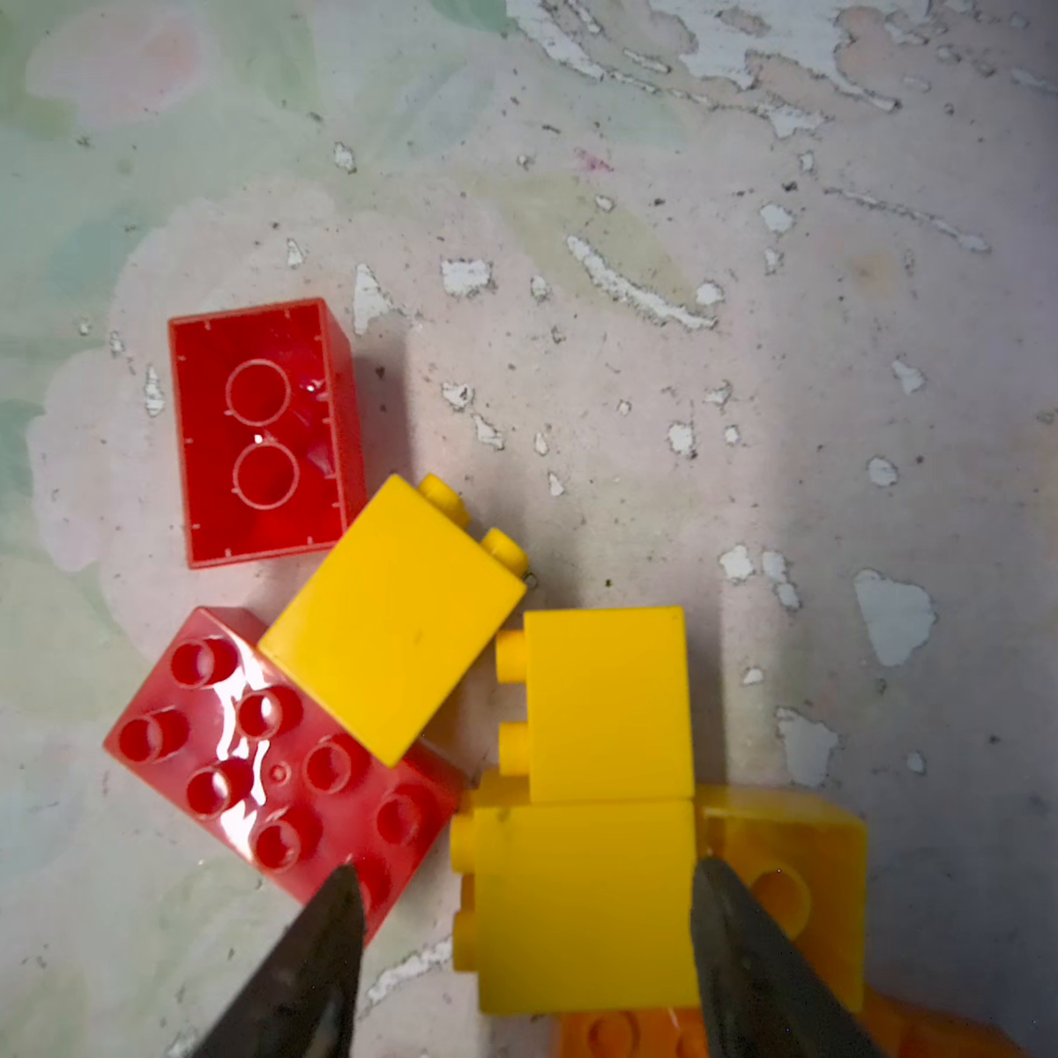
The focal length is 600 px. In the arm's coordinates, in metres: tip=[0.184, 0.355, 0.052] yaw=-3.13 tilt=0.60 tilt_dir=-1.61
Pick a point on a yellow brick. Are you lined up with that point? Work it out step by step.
Yellow brick: pixel (576, 905)
Going straight down, the gripper lands at: (511, 856)
Error right in the picture ≈ 0.012 m
Error up in the picture ≈ -0.007 m
Picture right, in the arm's axes = (cos(yaw), sin(yaw)) = (cos(-3.13), sin(-3.13)) = (-1.000, -0.012)
Picture up, in the arm's axes = (-sin(yaw), cos(yaw)) = (0.012, -1.000)
Move = error right · picture right + error up · picture up = 0.012 · (-1.000, -0.012) + (-0.007) · (0.012, -1.000) = (-0.012, 0.007) m
New position = tip + move = (0.184, 0.355) + (-0.012, 0.007) = (0.172, 0.362) m
Distance to move = √((-0.012)² + 0.007²) = 0.014 m
Lined up (within 0.02 m)? 0.014 < 0.02, so yes
